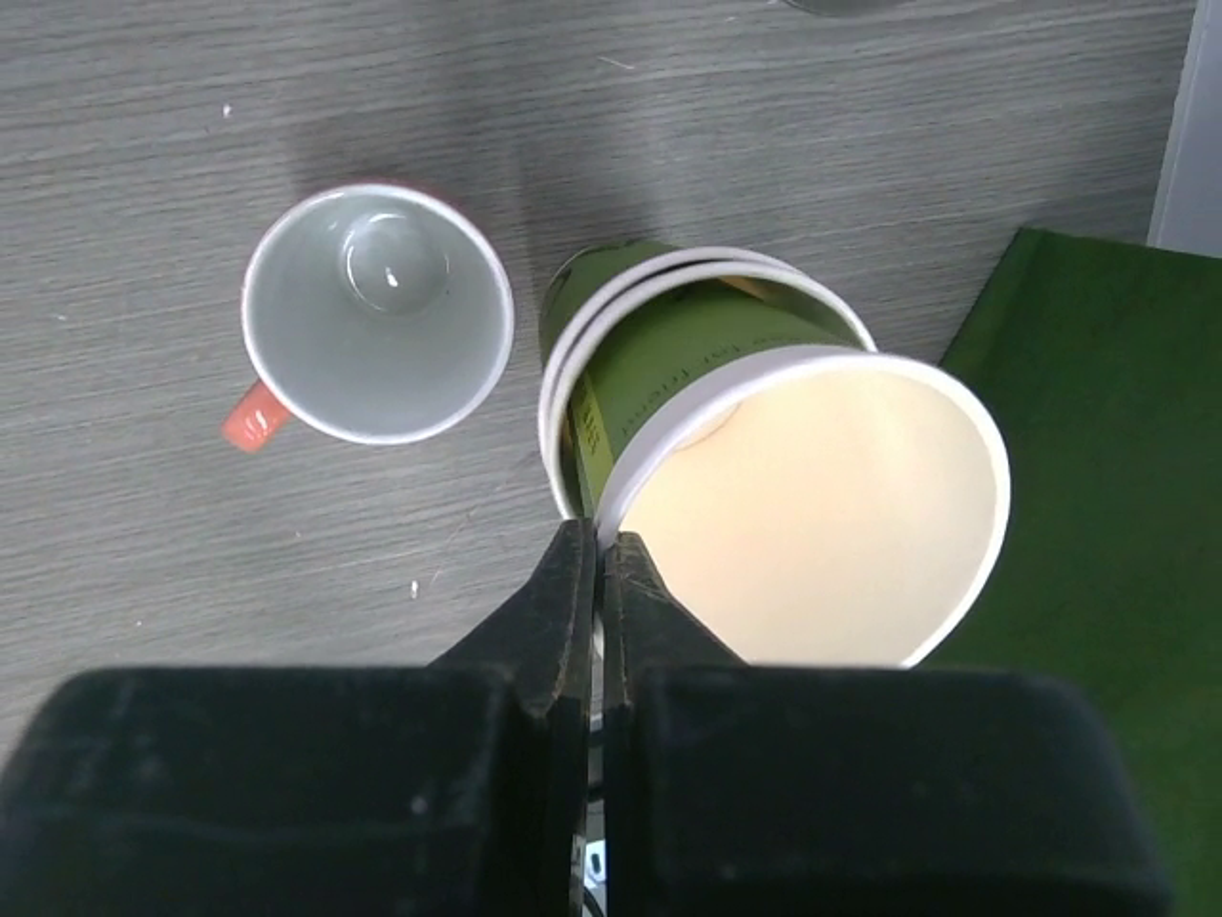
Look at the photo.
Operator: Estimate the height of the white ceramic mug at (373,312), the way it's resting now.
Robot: 3.5 in.
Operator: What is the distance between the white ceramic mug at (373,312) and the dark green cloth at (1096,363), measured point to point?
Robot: 10.1 in.
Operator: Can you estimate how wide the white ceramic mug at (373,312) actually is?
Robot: 2.6 in.
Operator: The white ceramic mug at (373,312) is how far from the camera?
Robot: 10.6 in.
